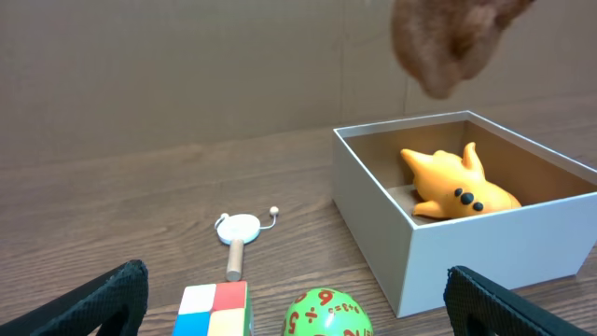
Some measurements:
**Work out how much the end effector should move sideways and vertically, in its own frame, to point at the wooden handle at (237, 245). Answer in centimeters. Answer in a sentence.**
To center the wooden handle at (237, 245) on the tool axis, the gripper moves 6.8 centimeters to the left and 14.8 centimeters down.

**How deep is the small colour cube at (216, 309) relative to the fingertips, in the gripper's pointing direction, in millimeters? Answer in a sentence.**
The small colour cube at (216, 309) lies ahead of the gripper tips, along the gripper axis, by 83 millimeters.

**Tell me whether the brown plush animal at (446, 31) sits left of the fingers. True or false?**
false

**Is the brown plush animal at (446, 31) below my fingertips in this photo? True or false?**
False.

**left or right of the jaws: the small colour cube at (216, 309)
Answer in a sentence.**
Relative to the end effector, the small colour cube at (216, 309) falls on the left.

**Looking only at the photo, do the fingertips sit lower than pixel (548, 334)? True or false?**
False.

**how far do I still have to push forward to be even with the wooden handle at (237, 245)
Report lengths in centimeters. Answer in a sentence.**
Measured along the approach axis, the fingertips are short of the wooden handle at (237, 245) by 18.9 centimeters.

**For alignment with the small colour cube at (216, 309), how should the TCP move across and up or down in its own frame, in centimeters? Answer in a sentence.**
In gripper coordinates, pointing the fingers straight at the small colour cube at (216, 309) calls for a shift of 6.1 centimeters to the left and 11.8 centimeters down.

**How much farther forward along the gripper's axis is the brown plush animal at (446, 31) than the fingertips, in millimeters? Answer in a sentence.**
Ignoring sideways offset, the brown plush animal at (446, 31) is ahead of the fingertips along the gripper's pointing direction by 149 millimeters.

